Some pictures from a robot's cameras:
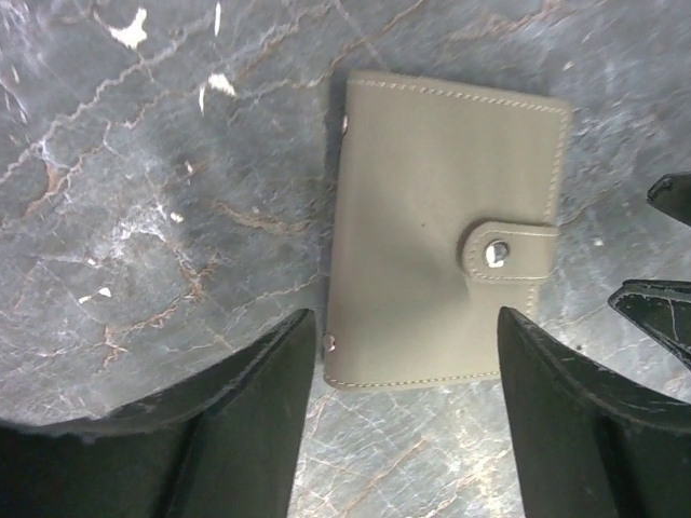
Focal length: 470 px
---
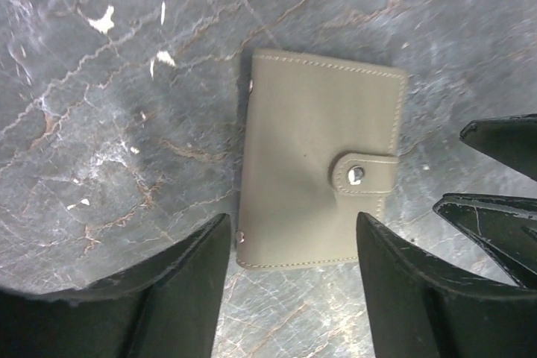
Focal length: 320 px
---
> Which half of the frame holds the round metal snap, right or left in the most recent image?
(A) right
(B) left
A
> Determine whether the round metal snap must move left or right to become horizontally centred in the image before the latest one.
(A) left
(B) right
A
